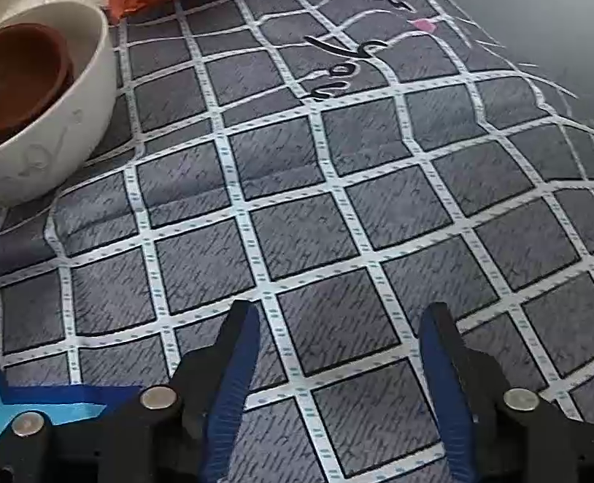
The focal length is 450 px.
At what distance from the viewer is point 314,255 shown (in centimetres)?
17.9

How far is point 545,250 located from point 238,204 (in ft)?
0.43

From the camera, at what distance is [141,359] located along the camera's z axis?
164mm

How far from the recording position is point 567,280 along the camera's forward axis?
159 mm

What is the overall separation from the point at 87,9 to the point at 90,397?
0.19 metres

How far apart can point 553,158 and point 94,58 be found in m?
0.22

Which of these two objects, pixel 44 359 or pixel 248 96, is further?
pixel 248 96

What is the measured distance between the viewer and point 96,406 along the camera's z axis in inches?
6.05

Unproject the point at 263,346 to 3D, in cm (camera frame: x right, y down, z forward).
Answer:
(-1.3, 3.9, 16.4)

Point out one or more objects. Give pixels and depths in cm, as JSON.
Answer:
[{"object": "grey checked cloth", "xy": [404, 213], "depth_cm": 18.7}]

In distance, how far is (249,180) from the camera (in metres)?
0.20

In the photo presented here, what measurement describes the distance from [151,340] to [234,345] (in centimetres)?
8.4

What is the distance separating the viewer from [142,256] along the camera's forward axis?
185 mm

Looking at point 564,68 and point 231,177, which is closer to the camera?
point 231,177

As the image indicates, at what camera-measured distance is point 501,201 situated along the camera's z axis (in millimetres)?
181

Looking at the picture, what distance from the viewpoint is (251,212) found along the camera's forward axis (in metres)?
0.19

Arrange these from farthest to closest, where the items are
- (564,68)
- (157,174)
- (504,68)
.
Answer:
(564,68), (504,68), (157,174)

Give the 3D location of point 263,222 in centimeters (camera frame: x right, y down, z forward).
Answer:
(-1.4, -0.8, 18.8)
